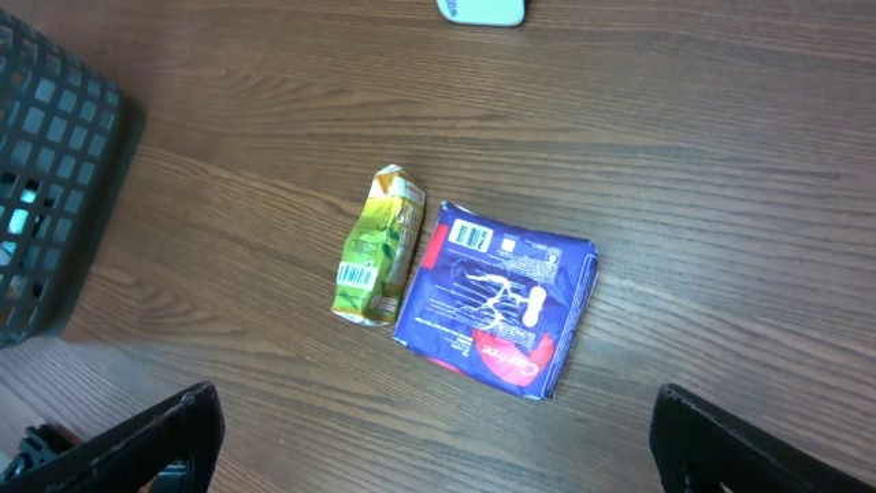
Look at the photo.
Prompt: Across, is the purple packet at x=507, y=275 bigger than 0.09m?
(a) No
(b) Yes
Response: (b)

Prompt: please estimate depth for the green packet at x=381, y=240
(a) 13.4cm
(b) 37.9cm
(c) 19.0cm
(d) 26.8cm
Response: (b)

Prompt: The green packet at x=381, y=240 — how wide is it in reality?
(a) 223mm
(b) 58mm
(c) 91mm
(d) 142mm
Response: (b)

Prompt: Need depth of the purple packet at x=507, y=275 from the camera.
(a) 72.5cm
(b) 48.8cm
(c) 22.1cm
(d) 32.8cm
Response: (d)

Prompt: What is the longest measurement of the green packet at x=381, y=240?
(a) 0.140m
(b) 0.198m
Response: (a)

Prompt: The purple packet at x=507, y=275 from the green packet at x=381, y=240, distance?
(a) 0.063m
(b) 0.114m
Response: (b)

